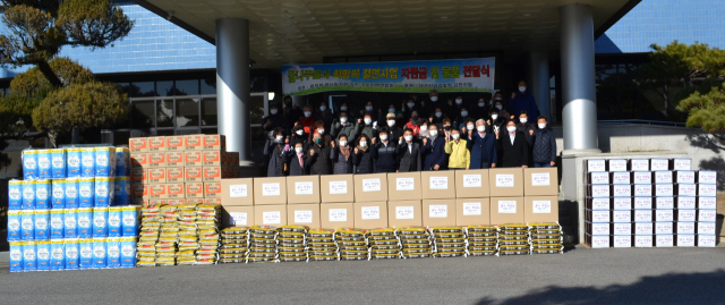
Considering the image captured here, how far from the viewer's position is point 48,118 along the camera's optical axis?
14797 millimetres

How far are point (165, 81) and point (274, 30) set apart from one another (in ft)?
30.1

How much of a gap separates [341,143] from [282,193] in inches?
79.8

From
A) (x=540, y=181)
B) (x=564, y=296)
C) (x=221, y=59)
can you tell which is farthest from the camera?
(x=221, y=59)

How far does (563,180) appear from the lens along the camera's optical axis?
1241cm

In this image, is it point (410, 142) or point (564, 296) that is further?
point (410, 142)

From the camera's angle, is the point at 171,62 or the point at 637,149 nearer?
the point at 637,149

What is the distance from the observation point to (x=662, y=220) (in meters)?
10.3

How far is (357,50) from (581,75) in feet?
23.4

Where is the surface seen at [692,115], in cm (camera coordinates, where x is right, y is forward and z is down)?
(750, 1375, -85)

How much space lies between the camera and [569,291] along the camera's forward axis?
6.72m

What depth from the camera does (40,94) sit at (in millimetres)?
16375

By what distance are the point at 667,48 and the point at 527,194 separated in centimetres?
1142

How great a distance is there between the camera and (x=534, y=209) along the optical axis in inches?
389

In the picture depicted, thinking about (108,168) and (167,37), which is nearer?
(108,168)

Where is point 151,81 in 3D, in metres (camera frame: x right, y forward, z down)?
(-8.06, 23.09, -2.72)

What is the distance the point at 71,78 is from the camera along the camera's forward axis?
52.2 ft

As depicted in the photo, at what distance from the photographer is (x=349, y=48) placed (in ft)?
58.9

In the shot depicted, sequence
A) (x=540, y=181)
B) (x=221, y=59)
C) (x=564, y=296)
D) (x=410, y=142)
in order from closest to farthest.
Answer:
(x=564, y=296) → (x=540, y=181) → (x=410, y=142) → (x=221, y=59)

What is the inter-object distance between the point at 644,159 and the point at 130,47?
1808 cm

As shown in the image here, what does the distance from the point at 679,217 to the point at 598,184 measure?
1.41 m

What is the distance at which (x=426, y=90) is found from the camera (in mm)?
15781

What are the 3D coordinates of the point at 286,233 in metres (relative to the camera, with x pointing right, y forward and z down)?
(-1.23, 9.74, 1.29)
